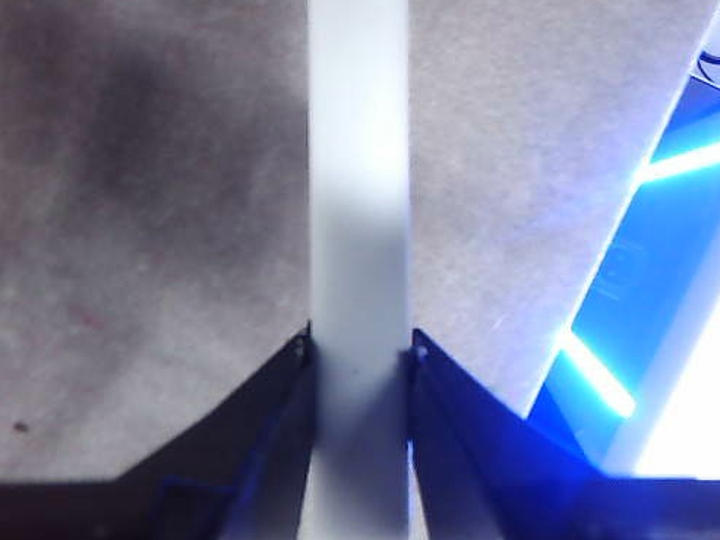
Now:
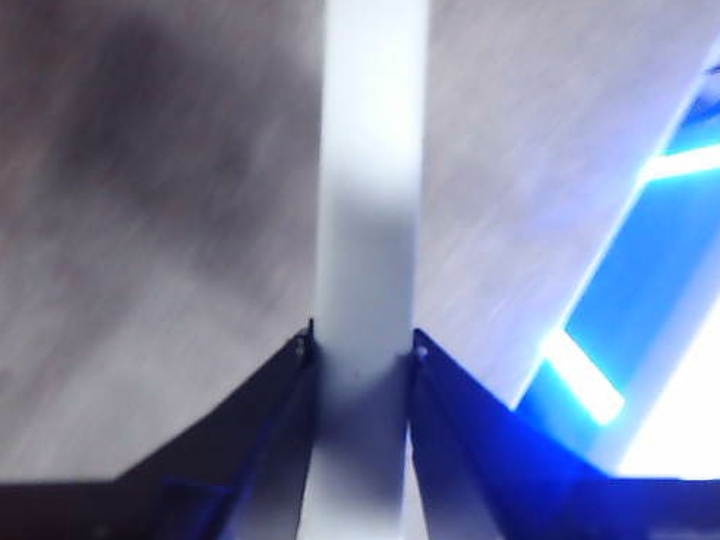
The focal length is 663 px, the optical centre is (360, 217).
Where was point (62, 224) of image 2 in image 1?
[74, 265]
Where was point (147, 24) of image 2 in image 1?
[143, 66]
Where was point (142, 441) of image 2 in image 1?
hidden
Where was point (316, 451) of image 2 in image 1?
moved
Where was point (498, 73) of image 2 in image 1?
[487, 87]
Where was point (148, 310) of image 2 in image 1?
[162, 343]
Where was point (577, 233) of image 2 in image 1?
[578, 238]
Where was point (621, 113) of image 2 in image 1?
[612, 117]
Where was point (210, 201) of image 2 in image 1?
[214, 232]
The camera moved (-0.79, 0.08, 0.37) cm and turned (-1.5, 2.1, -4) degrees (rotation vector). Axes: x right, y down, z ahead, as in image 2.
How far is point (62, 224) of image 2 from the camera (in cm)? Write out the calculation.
In image 1: (74, 265)
Lens distortion: small
With the camera's turn undone = (74, 265) rotated by (1.5, -2.1, 4) degrees = (43, 227)
Parallax in x = 43 - 62 = -19 px
Pixels from centre = 43 - 360 = -317 px
Depth = (focal length × move right - pixels from centre × move ahead) / parallax = (663 × (-0.79) - (-317) × 0.37) / (-19) = (-523.77 - (-117.29)) / (-19) = -406.48 / (-19) = 21.4 cm
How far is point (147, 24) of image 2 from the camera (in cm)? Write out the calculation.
In image 1: (143, 66)
Lens distortion: small
With the camera's turn undone = (143, 66) rotated by (1.5, -2.1, 4) degrees = (126, 30)
Parallax in x = 126 - 147 = -21 px
Pixels from centre = 126 - 360 = -234 px
Depth = (focal length × move right - pixels from centre × move ahead) / parallax = (663 × (-0.79) - (-234) × 0.37) / (-21) = (-523.77 - (-86.58)) / (-21) = -437.19 / (-21) = 20.8 cm
